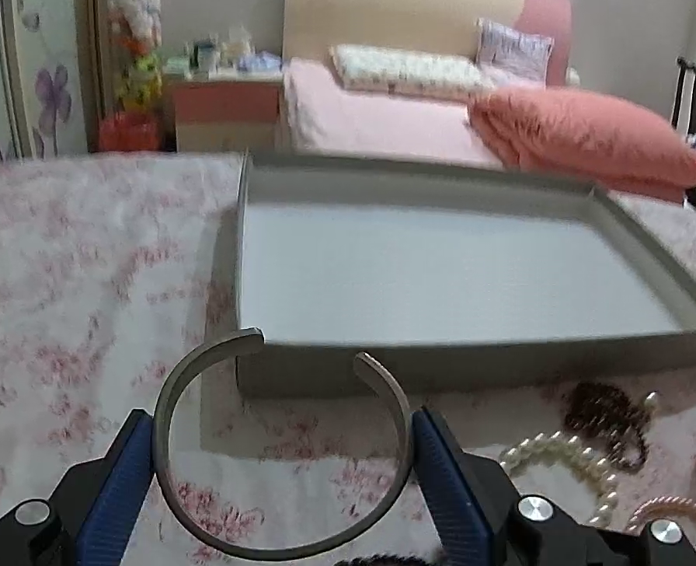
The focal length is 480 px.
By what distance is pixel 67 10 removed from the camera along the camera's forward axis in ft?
4.737

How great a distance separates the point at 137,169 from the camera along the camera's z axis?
37.9 cm

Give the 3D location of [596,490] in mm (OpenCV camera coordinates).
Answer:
(118, 93, 186)

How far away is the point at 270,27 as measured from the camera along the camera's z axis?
195.7 centimetres

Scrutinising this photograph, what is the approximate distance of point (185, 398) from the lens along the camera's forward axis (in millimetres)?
199

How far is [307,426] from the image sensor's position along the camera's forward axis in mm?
199

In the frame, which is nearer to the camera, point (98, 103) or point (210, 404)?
point (210, 404)

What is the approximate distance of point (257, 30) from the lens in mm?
1954

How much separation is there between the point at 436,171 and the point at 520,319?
15.3 centimetres

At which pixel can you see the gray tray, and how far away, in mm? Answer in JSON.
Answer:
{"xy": [481, 349], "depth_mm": 207}

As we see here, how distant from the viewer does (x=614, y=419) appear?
0.214m

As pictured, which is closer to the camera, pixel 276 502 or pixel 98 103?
pixel 276 502

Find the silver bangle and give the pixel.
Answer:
(279,547)

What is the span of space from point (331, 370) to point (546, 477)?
0.362ft

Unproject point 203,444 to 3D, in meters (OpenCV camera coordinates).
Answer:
(-0.058, 0.066, 0.182)

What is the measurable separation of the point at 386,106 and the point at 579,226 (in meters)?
1.367

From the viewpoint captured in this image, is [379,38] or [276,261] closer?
[276,261]

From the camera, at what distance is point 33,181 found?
1.144 feet

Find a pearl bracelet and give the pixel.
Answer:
[561,453]

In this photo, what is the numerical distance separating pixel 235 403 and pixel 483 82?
6.390 ft
